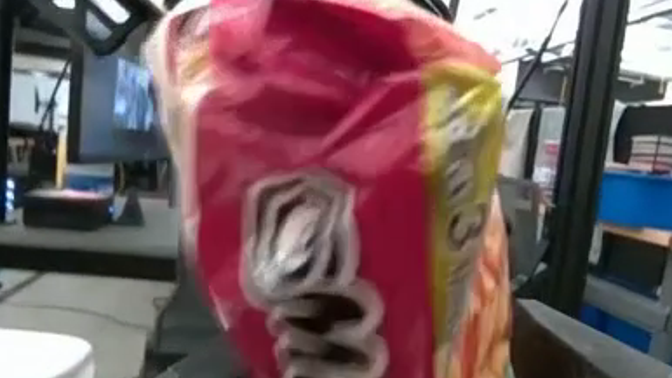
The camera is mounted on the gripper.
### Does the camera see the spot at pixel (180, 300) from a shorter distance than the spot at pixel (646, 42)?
yes

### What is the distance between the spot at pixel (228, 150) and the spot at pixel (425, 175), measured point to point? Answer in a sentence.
The Euclidean distance from the spot at pixel (228, 150) to the spot at pixel (425, 175) measures 0.021 m.

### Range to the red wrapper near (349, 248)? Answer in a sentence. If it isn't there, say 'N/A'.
Along the camera's viewing axis, the red wrapper near (349, 248) is 0.062 m out.

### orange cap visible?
no

